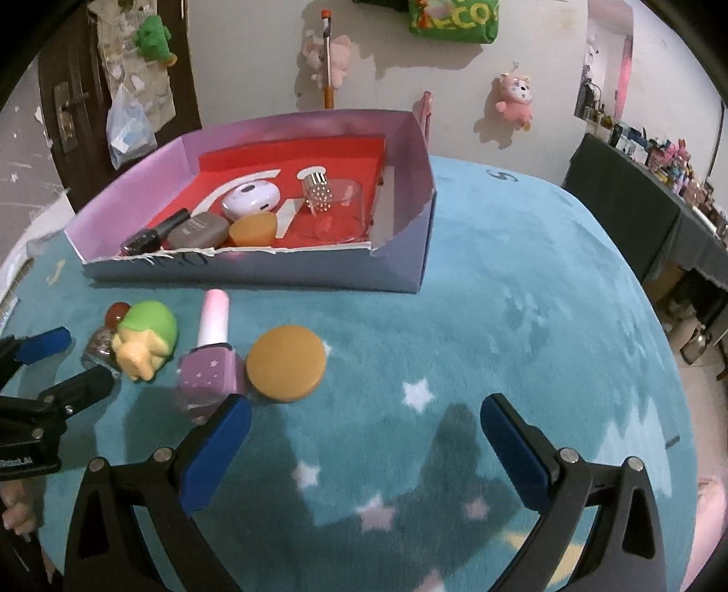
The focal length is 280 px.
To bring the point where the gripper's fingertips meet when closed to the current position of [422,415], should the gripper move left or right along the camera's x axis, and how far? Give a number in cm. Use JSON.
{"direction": "right", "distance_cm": 2.5}

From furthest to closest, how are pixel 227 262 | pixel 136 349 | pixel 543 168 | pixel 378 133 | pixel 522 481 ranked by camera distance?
pixel 543 168, pixel 378 133, pixel 227 262, pixel 136 349, pixel 522 481

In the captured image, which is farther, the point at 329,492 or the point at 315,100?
the point at 315,100

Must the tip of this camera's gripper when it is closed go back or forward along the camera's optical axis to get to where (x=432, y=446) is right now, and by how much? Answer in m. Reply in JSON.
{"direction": "back", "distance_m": 0.018}

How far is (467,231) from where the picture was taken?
0.211 metres

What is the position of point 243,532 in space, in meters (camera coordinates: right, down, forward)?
(-0.052, 0.093, 0.085)

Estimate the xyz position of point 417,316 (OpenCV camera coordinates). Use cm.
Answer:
(3.0, 0.0, 15.6)

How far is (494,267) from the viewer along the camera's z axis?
18.3cm

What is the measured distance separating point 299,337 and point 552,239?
9.33 inches

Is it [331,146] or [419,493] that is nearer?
[419,493]

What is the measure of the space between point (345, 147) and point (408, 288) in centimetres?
21.8

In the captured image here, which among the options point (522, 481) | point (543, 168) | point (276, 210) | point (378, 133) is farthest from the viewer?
point (543, 168)

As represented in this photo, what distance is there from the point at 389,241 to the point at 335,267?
0.110 feet

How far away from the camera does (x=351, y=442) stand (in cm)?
11.4

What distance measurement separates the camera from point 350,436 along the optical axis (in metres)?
0.116

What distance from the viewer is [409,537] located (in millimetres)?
86

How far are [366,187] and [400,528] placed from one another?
26.2 cm

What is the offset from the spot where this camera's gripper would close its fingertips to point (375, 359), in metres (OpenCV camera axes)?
(0.004, -0.014, 0.010)

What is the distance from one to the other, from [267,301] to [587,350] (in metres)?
0.208

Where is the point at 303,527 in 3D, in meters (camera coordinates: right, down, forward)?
(-0.025, 0.087, 0.089)

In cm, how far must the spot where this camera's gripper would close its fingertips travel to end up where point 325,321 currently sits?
4.8

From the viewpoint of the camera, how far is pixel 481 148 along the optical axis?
3.290ft

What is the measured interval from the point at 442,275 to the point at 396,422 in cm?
10.1

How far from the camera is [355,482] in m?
0.102

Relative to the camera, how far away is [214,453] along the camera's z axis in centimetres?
7.4

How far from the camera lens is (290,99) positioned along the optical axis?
907mm
